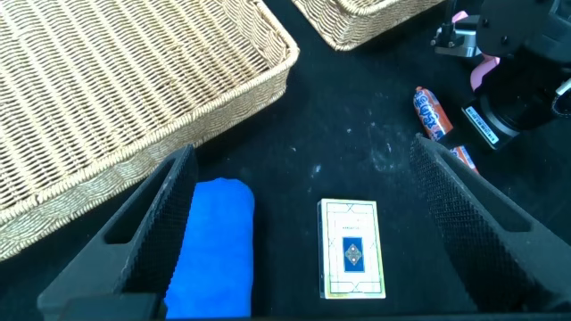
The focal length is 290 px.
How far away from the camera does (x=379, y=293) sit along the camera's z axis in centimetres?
27.2

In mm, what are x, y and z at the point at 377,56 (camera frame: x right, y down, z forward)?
(139, -146, 407)

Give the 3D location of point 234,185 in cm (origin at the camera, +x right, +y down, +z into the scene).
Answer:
(-4.1, 2.3, 25.6)

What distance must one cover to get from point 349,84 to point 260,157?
16.0 cm

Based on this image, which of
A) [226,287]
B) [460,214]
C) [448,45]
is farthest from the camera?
[448,45]

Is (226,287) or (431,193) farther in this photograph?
(226,287)

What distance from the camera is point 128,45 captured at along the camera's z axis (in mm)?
341

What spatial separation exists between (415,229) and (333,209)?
0.104 m

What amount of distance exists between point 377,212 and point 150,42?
0.335 meters

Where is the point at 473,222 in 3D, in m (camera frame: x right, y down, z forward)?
(0.055, 0.018, 0.082)

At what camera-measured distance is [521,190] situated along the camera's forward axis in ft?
1.207

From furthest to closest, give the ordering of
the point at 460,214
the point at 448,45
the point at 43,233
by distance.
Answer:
1. the point at 448,45
2. the point at 43,233
3. the point at 460,214

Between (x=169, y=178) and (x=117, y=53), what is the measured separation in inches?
12.24

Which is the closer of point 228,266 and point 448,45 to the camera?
point 228,266

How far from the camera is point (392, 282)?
29.5cm

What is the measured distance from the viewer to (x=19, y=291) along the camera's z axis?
24.5cm

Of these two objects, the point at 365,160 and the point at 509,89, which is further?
the point at 365,160

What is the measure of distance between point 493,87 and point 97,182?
0.369 meters

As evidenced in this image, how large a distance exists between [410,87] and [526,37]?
0.182m

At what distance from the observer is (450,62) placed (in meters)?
0.428

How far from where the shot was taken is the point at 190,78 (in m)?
0.339

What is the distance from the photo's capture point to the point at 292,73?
0.371 m

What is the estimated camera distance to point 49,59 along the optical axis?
0.318 m
